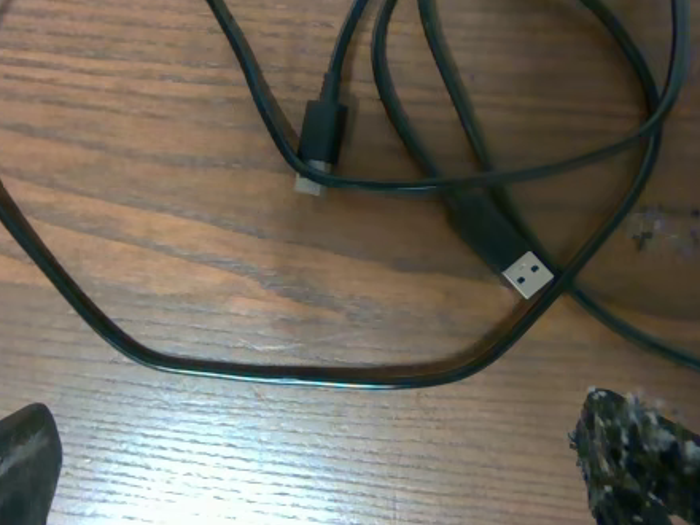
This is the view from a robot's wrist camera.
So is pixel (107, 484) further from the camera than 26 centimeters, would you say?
no
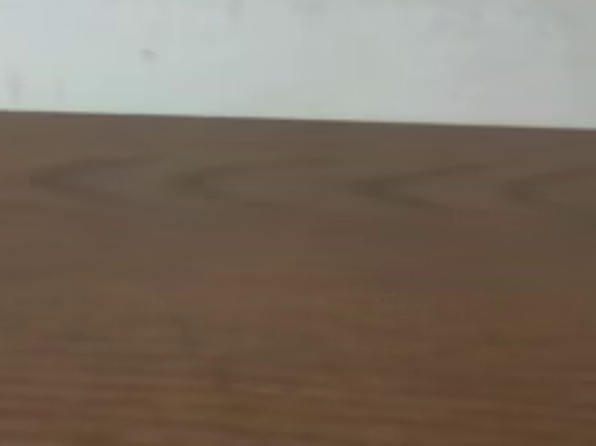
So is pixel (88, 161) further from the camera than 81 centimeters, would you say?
no
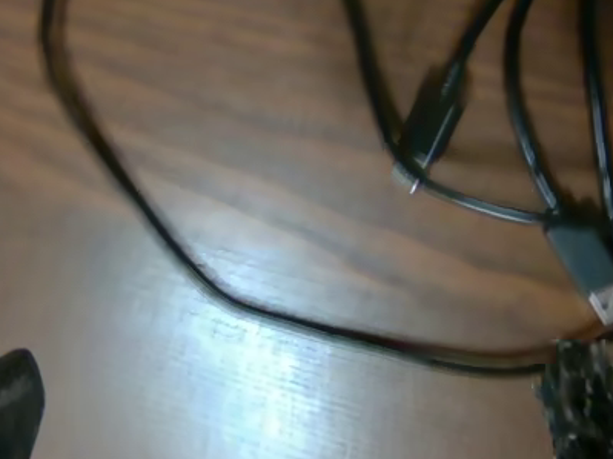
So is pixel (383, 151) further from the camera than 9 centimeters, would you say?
yes
